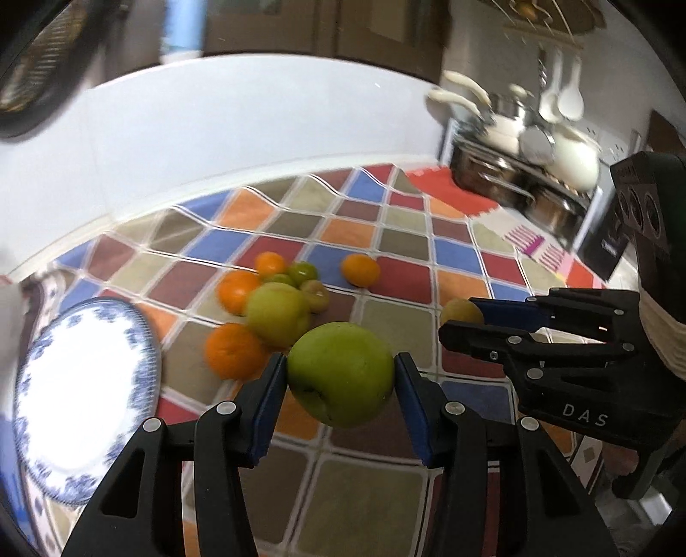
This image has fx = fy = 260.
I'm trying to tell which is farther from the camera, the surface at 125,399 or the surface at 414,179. surface at 414,179
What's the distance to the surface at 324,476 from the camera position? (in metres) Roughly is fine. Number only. 0.14
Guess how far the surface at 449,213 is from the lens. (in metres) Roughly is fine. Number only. 0.43
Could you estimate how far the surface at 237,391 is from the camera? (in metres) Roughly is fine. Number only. 0.17
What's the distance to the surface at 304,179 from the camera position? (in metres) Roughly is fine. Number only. 0.39
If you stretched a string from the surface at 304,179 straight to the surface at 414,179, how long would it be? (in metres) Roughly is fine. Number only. 0.28
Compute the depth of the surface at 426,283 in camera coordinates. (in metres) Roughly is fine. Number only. 0.28
